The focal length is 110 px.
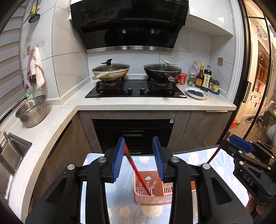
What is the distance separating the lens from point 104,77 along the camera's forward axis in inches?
29.23

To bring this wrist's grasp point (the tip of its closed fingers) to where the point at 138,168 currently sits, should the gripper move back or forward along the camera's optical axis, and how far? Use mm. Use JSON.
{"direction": "forward", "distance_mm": 202}

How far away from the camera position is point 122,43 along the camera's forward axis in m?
0.855

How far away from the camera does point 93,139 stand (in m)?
0.817

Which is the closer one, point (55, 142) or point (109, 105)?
point (55, 142)

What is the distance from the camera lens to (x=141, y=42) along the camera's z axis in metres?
0.858

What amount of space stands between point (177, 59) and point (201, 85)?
1.247 ft

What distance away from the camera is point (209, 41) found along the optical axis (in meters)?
0.861

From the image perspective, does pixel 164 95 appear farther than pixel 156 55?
No

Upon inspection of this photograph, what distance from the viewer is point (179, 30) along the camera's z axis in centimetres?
66.9

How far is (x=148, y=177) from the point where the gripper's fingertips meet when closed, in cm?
15.6

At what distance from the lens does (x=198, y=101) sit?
0.694 m

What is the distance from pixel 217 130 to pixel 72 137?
122.5 cm

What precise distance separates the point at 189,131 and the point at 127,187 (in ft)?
2.291

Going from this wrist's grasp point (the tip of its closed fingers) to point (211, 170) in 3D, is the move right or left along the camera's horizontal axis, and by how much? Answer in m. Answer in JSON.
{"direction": "right", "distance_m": 0.058}

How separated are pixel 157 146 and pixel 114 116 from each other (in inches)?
24.46

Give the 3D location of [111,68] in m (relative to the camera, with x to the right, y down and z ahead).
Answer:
(-0.201, -0.324, 0.741)

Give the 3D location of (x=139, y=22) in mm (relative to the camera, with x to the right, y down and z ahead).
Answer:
(7, -720, 627)

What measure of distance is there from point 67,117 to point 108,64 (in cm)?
51.6

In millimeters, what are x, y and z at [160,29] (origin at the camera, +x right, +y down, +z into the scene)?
(201, -733, 717)

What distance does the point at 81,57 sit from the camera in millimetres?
844

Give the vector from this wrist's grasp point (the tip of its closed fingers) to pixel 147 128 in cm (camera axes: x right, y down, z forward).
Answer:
(6.8, 8.3, 63.2)

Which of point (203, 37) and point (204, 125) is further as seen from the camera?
point (203, 37)

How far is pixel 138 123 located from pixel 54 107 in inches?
24.52

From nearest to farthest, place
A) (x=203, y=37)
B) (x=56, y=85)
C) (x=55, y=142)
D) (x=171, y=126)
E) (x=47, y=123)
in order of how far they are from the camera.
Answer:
(x=55, y=142)
(x=47, y=123)
(x=56, y=85)
(x=171, y=126)
(x=203, y=37)

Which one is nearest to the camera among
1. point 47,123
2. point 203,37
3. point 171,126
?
point 47,123

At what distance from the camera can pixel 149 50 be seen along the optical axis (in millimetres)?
975
